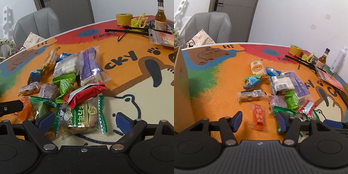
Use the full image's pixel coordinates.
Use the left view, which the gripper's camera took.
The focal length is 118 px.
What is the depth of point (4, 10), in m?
1.246
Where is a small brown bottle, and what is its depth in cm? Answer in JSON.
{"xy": [160, 15], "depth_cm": 32.2}
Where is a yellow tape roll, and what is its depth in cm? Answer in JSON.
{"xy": [124, 18], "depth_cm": 44.7}
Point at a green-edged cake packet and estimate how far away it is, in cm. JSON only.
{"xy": [81, 116], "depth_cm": 16.5}
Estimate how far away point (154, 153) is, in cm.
4.5
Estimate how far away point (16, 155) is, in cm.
4.3
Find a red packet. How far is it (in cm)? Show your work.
Position in the image: (85, 94)
Opposite edges: (66, 103), (101, 84)
Apparent size = sqrt((101 - 66)^2 + (103 - 84)^2) = 40 px
True size: about 6.3 cm
Depth = focal length * true size / apparent size = 118 * 6.3 / 40 = 18.6 cm
